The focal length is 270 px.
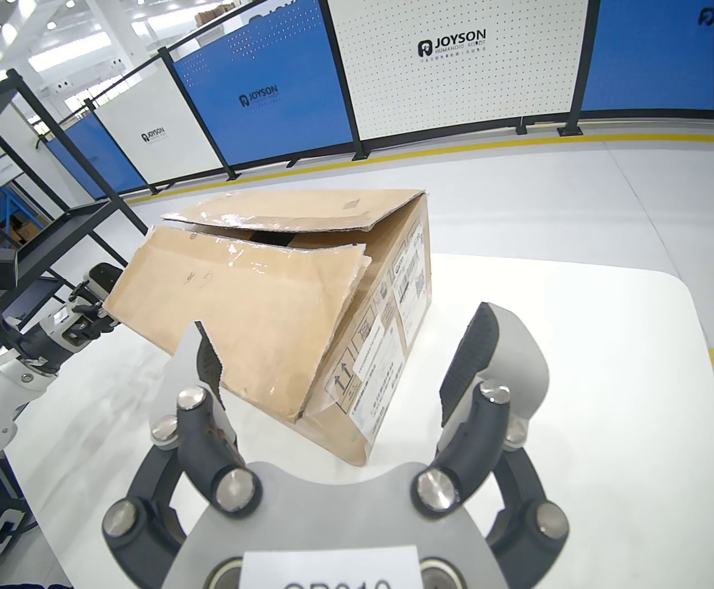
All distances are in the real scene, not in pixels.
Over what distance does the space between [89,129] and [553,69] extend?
4.10 metres

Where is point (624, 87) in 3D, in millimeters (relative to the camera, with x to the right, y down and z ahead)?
(1575, -1227, 1331)

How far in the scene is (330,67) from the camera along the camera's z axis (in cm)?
178.0

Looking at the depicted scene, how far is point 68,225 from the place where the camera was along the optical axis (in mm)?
764

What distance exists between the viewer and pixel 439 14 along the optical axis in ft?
4.56

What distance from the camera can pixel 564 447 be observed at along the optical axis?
0.24 meters

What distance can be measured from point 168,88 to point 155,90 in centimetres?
15.4

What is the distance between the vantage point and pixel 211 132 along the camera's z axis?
241.2 centimetres

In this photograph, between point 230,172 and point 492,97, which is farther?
point 230,172

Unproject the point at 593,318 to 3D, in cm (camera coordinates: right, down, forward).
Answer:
(28.2, 2.1, 30.1)

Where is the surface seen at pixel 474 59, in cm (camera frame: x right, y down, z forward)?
(75.2, -145.6, 150.4)

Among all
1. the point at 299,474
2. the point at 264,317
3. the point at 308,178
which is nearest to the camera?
the point at 264,317

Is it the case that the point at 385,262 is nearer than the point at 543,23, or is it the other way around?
the point at 385,262

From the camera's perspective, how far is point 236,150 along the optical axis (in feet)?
8.20

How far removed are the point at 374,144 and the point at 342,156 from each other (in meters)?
0.31

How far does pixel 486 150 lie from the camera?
5.657ft

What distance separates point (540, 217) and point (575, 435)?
127.5cm

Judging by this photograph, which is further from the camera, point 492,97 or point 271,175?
point 271,175

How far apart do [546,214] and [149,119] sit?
10.966ft

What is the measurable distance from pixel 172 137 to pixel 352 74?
1896mm

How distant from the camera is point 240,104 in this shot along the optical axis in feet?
7.06

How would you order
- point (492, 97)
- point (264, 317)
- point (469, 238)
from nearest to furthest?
point (264, 317) < point (469, 238) < point (492, 97)

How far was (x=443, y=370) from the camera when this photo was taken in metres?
0.32
